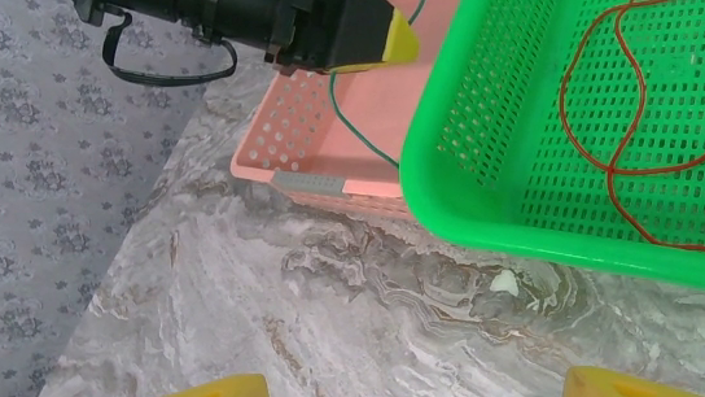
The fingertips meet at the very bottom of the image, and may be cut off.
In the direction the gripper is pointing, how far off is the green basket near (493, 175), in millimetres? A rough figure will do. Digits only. 290
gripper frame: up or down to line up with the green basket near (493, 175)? down
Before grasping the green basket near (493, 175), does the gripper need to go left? Nope
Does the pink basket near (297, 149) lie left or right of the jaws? left
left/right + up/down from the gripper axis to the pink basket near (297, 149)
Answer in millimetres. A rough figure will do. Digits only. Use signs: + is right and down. -110, 93
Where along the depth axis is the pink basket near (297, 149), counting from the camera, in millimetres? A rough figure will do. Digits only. 497
